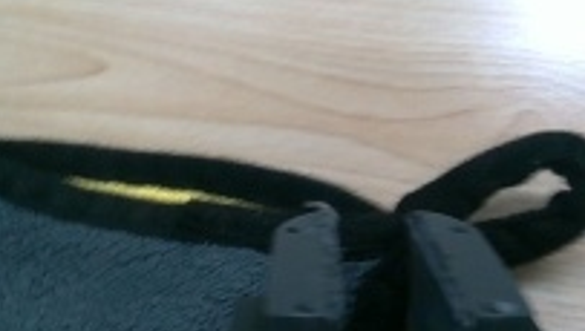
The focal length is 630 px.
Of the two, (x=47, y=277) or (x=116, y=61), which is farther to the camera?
(x=116, y=61)

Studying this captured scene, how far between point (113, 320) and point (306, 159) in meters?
0.058

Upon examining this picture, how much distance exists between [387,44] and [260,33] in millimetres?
34

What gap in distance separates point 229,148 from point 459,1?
0.073 meters

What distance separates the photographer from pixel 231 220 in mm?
124

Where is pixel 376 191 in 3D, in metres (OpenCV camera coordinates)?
(0.018, 0.006, 0.137)

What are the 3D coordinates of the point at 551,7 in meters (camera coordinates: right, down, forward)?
(0.066, -0.040, 0.161)

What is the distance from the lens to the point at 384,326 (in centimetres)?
9.8

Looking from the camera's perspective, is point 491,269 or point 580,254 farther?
point 580,254

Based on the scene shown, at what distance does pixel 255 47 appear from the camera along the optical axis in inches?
6.58

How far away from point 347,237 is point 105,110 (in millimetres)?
81

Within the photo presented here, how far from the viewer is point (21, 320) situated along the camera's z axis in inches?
4.37

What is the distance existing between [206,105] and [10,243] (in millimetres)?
56

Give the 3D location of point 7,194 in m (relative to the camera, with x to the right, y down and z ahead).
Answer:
(-0.062, 0.007, 0.139)

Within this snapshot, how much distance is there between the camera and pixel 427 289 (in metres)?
0.083

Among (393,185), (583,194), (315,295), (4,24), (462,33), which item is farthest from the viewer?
(4,24)

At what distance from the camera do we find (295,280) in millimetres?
79

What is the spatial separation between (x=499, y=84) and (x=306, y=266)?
0.088 metres

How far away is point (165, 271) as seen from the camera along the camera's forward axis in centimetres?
11.7

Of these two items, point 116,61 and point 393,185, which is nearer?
point 393,185

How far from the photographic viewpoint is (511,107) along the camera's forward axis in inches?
5.72

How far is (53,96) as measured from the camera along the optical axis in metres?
0.167

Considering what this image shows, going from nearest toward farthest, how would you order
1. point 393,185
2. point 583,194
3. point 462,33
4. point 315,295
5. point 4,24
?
point 315,295 < point 583,194 < point 393,185 < point 462,33 < point 4,24
